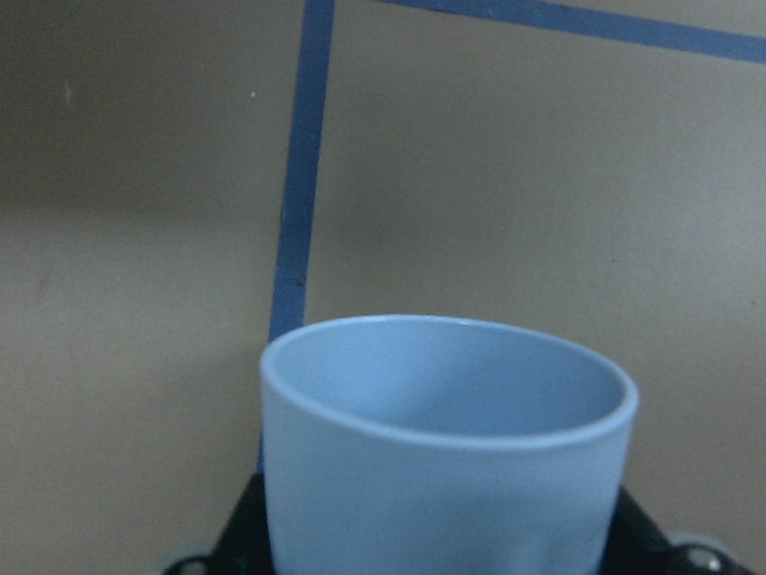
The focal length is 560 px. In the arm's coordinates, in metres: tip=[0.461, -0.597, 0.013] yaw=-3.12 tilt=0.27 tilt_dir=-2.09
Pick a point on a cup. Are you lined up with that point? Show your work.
Cup: pixel (443, 455)
Where the gripper would land: (426, 489)
Offset right in the picture ≈ -0.007 m, ignoring height (the point only appears right of the landing spot because of the viewpoint)
Offset up in the picture ≈ 0.019 m
Picture right, in the arm's axes = (cos(yaw), sin(yaw)) = (cos(-3.12), sin(-3.12)) = (-1.000, -0.022)
Picture up, in the arm's axes = (-sin(yaw), cos(yaw)) = (0.022, -1.000)
Move = offset right × picture right + offset up × picture up = -0.007 × (-1.000, -0.022) + 0.019 × (0.022, -1.000) = (0.007, -0.019) m
New position = tip + move = (0.461, -0.597) + (0.007, -0.019) = (0.468, -0.616) m
Distance to move = √(0.007² + (-0.019)²) = 0.02025 m
Lined up (within 0.02 m)? 0.02025 ≥ 0.02, so no
